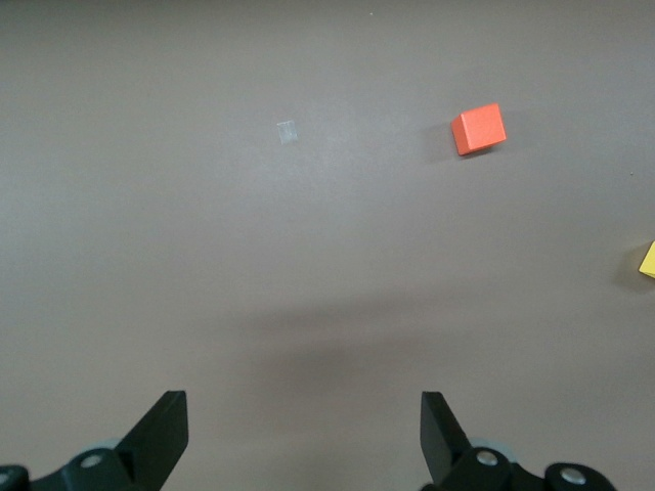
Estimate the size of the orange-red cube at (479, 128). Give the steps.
Actual size ~ 6.3 cm
Endpoints: (453, 136), (502, 122)
Apparent size = sqrt((502 - 453)**2 + (136 - 122)**2) = 51 px
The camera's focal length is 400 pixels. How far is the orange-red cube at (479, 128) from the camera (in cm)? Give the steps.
Depth = focal length * actual size / apparent size = 400 * 6.3 / 51 = 49.4 cm
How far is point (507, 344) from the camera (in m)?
0.58
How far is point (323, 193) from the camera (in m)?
0.56
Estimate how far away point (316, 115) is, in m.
0.55
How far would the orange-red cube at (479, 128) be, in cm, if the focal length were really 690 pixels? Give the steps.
Depth = focal length * actual size / apparent size = 690 * 6.3 / 51 = 85.2 cm
